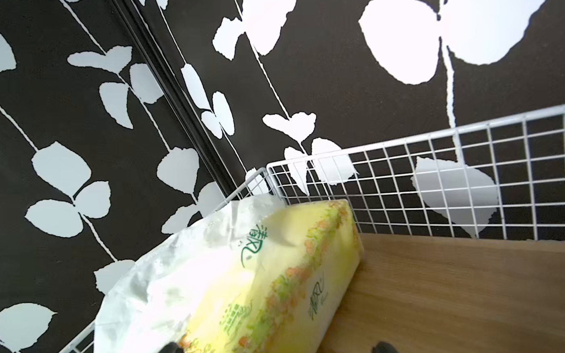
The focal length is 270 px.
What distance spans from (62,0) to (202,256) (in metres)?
0.608

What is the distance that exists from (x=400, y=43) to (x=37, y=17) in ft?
1.986

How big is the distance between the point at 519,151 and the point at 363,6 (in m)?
0.185

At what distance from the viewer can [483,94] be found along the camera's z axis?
0.241m

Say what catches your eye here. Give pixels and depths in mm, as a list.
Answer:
- pale yellow pack (266, 285): 129 mm

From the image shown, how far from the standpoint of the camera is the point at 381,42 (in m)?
0.275

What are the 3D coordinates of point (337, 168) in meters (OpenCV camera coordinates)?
(0.081, -0.009, 0.404)

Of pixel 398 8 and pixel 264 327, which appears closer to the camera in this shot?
pixel 264 327

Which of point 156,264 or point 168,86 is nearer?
point 156,264

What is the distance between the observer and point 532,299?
12.9 centimetres

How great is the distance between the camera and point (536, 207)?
10.01 inches

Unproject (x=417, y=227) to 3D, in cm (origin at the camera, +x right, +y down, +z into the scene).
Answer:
(17.5, 6.4, 35.4)

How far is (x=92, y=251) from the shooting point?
1.693 ft

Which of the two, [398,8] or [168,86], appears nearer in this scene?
[398,8]

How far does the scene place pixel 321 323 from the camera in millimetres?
147

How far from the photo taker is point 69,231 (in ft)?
1.625

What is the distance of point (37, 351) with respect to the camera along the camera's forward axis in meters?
0.457

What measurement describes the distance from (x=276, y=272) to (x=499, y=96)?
9.14 inches
